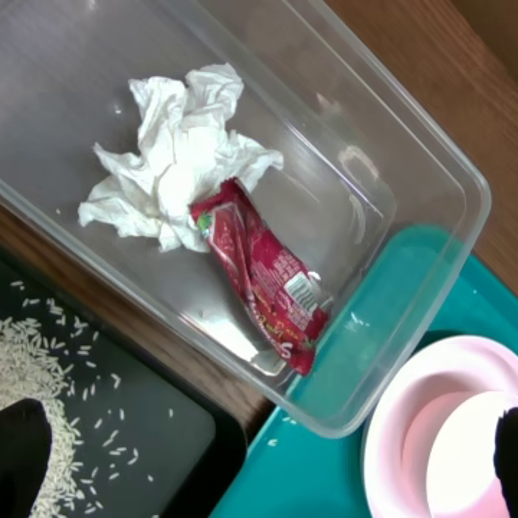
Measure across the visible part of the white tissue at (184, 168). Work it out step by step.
Physical size ≈ 12.3 cm
Edge pixels: (160, 245), (217, 66)
Apparent size = sqrt((217 - 160)^2 + (245 - 66)^2) = 188 px
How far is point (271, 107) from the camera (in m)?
0.35
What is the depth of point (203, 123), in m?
0.28
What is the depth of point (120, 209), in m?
0.28
